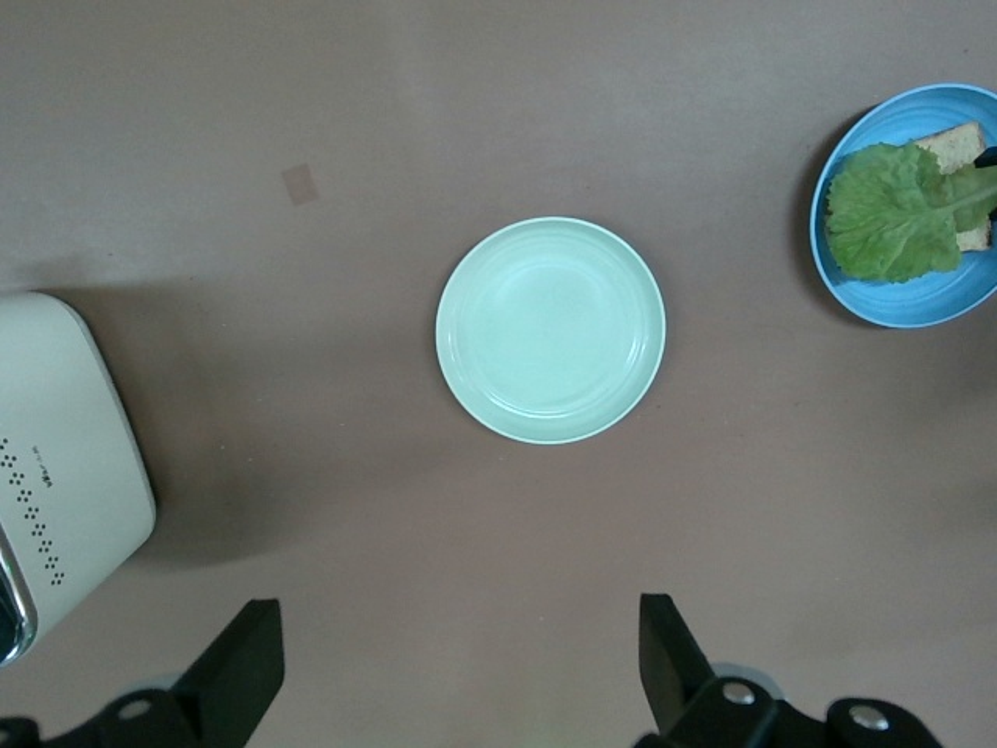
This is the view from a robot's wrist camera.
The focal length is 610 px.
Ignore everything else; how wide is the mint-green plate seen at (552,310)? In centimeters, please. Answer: I'd estimate 19.9 cm.
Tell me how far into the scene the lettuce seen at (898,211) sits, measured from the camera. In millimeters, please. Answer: 487 mm.
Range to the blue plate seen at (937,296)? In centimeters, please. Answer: Maybe 53.3 cm.
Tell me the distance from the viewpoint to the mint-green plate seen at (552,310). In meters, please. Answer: About 0.533 m from the camera.
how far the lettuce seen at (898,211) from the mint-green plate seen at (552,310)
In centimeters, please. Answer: That's roughly 29.3 cm.
